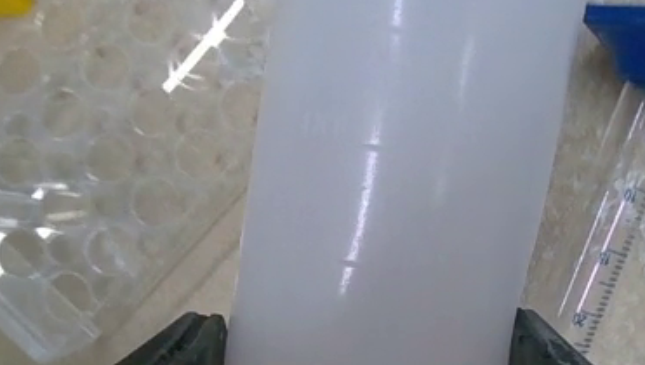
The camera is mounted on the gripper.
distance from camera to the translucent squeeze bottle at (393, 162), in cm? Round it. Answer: Somewhere near 12 cm.
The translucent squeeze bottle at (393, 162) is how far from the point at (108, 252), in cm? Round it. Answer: Approximately 16 cm.
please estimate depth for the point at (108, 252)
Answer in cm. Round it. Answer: I'd say 26 cm.
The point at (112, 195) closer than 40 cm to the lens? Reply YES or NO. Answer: YES
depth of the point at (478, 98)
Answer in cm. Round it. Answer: It's 12 cm away.
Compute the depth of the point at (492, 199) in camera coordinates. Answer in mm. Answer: 123 mm.
